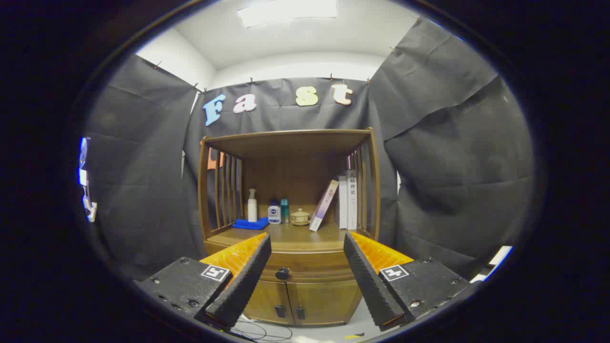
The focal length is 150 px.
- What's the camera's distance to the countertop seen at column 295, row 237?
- Around 510 mm.
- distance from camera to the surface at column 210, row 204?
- Around 1015 mm.
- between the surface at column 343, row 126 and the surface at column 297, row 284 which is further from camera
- The surface at column 343, row 126.
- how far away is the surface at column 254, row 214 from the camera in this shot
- Around 690 mm.
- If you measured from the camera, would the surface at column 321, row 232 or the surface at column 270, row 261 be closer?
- The surface at column 270, row 261.
